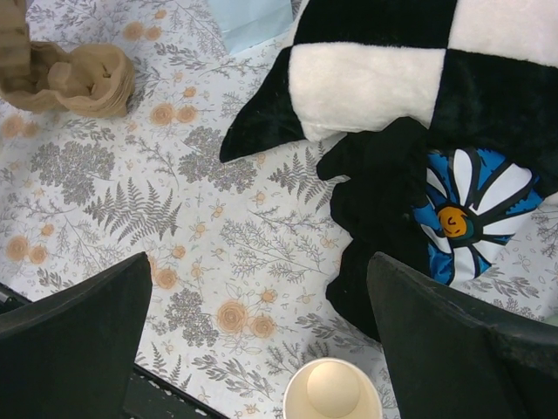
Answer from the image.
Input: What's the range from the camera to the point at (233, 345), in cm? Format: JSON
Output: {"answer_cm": 47}
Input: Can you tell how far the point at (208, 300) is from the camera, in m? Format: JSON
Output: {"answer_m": 0.49}
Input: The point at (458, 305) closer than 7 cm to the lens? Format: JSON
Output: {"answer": false}
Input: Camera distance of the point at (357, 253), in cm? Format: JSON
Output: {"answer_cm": 46}
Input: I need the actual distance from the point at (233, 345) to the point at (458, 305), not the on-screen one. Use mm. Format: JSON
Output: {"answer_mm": 420}
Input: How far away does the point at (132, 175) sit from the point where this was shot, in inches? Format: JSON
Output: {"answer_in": 22}
